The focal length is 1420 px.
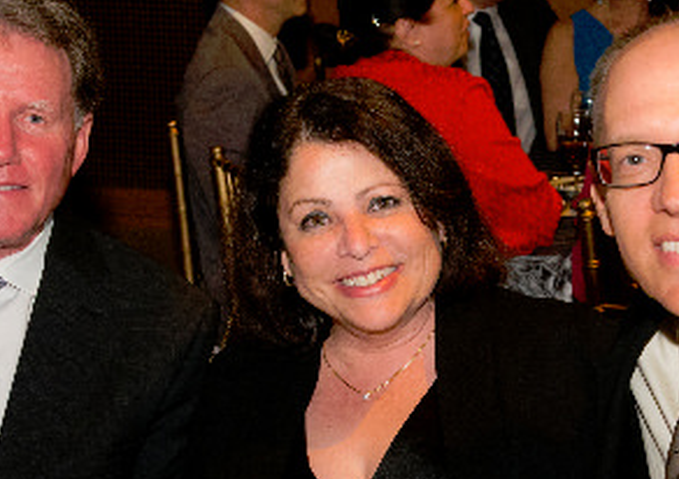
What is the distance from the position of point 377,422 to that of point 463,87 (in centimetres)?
200

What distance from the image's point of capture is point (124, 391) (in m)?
2.26

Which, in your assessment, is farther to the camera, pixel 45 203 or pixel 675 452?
pixel 45 203

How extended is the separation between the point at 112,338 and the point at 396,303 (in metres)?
0.48

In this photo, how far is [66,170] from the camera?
2.41m

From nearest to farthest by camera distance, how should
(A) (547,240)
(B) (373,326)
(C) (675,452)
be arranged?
1. (C) (675,452)
2. (B) (373,326)
3. (A) (547,240)

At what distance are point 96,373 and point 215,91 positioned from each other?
2871mm

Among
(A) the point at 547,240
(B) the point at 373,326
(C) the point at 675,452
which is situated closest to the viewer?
(C) the point at 675,452

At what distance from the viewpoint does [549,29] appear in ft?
22.0

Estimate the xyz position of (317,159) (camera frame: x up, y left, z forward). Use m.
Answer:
(0.12, 0.03, 2.20)

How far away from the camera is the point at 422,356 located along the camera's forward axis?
2.25 m

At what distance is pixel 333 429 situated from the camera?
2222 mm

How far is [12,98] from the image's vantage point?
2.35m

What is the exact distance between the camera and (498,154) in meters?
3.89

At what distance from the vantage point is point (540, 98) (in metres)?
6.55

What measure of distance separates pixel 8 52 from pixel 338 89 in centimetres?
56

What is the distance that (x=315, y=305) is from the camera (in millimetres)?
2265

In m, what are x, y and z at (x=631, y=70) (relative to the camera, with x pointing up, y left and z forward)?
(0.21, -0.37, 1.84)

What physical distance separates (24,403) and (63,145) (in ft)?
1.47

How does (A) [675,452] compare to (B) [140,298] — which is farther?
(B) [140,298]

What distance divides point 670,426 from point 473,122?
2149 millimetres

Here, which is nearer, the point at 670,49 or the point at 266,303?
the point at 670,49

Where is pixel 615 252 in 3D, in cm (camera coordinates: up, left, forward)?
(-3, -70, 362)
